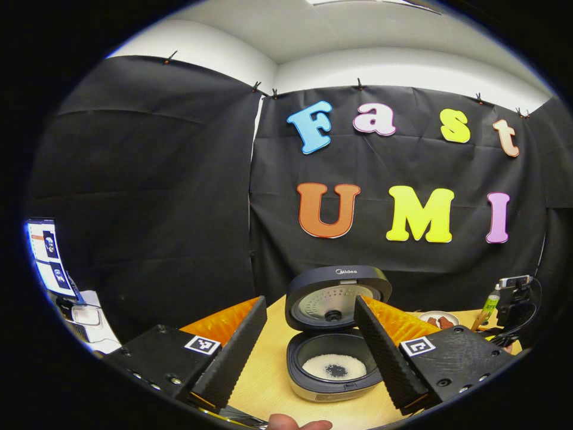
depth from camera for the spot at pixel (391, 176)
0.833 m
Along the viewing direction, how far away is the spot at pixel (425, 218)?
0.748 m
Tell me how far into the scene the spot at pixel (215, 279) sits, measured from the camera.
0.941 m
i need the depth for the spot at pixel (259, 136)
1.123 m
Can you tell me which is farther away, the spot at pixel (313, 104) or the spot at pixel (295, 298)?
the spot at pixel (313, 104)
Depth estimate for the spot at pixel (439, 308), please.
0.633 m
